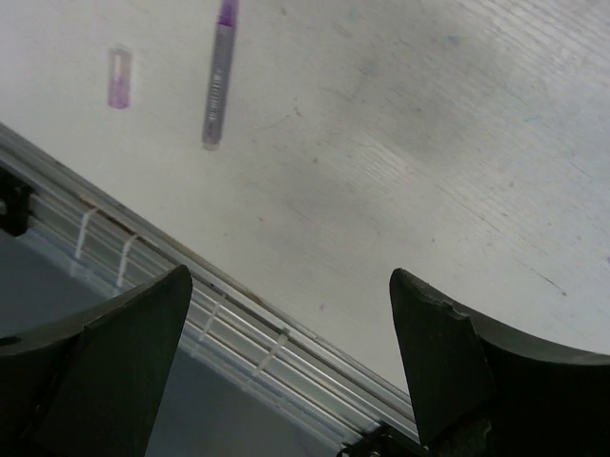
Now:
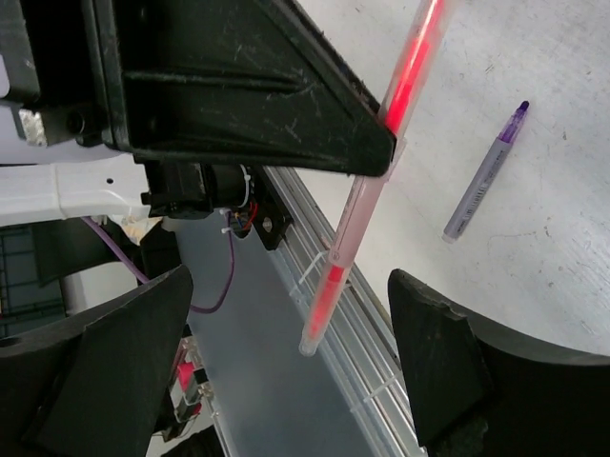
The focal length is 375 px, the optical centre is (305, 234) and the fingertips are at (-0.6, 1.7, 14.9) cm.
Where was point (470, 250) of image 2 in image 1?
[238, 153]
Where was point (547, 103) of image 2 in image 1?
out of view
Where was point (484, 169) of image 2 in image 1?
[212, 60]
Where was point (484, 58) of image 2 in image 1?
out of view
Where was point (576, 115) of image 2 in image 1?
out of view
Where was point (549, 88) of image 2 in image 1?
out of view
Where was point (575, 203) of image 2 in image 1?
[311, 77]
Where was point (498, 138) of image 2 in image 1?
[217, 23]
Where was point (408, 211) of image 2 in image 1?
[164, 133]
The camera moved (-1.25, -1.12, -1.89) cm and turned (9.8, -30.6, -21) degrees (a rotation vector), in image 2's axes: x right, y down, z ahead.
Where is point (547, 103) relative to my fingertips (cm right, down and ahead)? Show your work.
In image 1: out of view, so can't triangulate
Depth: about 22.0 cm
Right of the camera: about 14.4 cm
Down from the camera: about -7.8 cm
From the fingertips = (right, down, depth) - fingertips = (14.4, -7.8, 22.0) - (-0.6, 1.7, 14.9) = (15.0, -9.5, 7.1) cm
Would the fingertips close on that exact spot? no
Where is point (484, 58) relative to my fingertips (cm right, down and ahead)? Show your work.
In image 1: out of view, so can't triangulate
Depth: about 24.6 cm
Right of the camera: about 11.9 cm
Down from the camera: about -11.7 cm
From the fingertips = (right, down, depth) - fingertips = (11.9, -11.7, 24.6) - (-0.6, 1.7, 14.9) = (12.5, -13.4, 9.7) cm
Would the fingertips close on that exact spot? no
